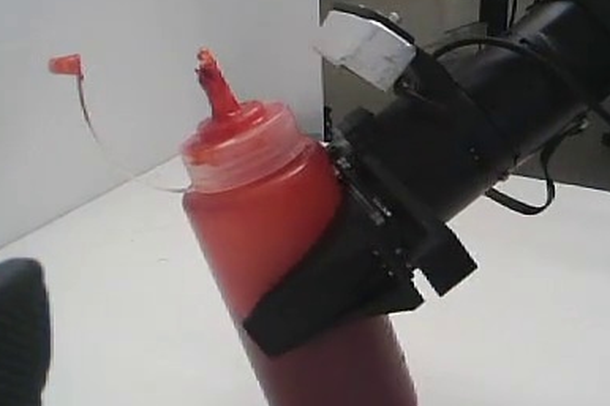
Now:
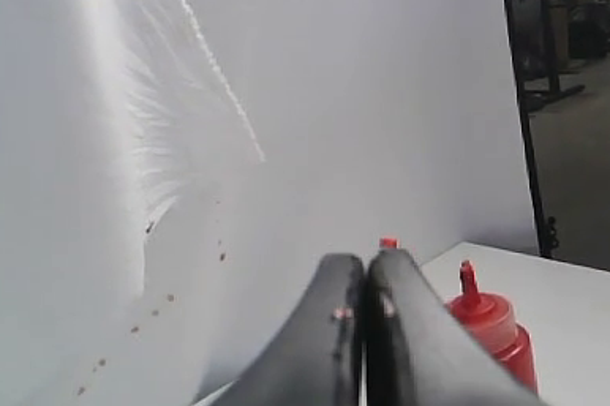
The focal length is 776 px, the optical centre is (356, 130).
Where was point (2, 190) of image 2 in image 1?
out of view
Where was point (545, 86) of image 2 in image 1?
hidden
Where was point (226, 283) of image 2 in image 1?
out of view
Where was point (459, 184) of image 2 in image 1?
[233, 53]
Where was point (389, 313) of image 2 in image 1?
on the gripper
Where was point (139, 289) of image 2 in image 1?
out of view
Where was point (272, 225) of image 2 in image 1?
out of view
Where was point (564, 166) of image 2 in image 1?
hidden
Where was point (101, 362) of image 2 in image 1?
out of view
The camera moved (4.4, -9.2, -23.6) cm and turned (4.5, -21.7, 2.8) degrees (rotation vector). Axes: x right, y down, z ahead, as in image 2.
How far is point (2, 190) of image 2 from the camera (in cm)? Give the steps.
Match in image 1: out of view, so can't triangulate
Depth ≈ 60.7 cm
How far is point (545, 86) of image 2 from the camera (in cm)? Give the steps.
Match in image 1: hidden, so can't triangulate
Depth ≈ 526.5 cm
